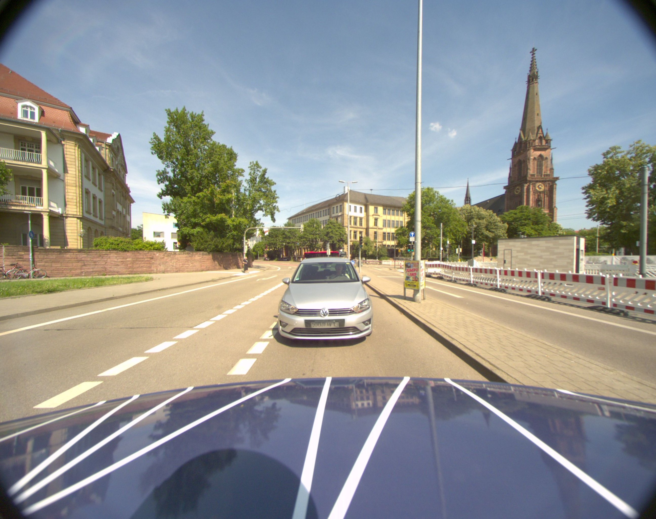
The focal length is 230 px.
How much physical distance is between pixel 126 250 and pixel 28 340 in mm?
18995

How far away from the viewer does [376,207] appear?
7663 cm

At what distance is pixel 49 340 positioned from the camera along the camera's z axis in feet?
16.7

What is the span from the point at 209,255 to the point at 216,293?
18264 millimetres

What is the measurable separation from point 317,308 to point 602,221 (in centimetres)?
5939

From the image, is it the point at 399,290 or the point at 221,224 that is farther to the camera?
the point at 221,224

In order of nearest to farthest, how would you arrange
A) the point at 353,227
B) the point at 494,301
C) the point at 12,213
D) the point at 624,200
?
the point at 494,301, the point at 12,213, the point at 624,200, the point at 353,227

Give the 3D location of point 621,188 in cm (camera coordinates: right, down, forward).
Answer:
(4705, -1179, 3711)

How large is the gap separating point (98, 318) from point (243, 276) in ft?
52.5

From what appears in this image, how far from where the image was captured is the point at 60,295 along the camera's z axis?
10.0 meters

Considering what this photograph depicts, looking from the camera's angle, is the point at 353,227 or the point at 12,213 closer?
the point at 12,213

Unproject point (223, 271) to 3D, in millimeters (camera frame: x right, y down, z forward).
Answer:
(-13294, 1135, 29053)

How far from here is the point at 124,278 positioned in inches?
655

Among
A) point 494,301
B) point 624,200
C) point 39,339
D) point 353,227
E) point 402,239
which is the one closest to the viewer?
point 39,339

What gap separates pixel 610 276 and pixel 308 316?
73.6ft

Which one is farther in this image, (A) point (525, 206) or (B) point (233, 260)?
(A) point (525, 206)

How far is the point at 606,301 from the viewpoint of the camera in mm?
8775

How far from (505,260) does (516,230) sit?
255 feet

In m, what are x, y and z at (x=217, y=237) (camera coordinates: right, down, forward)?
(-13.45, -2.93, 27.80)

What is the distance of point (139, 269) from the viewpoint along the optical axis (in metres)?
21.1

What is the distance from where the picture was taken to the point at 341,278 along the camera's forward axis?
613 cm

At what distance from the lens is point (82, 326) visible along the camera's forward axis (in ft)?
20.3

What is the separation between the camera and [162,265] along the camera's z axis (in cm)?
2270
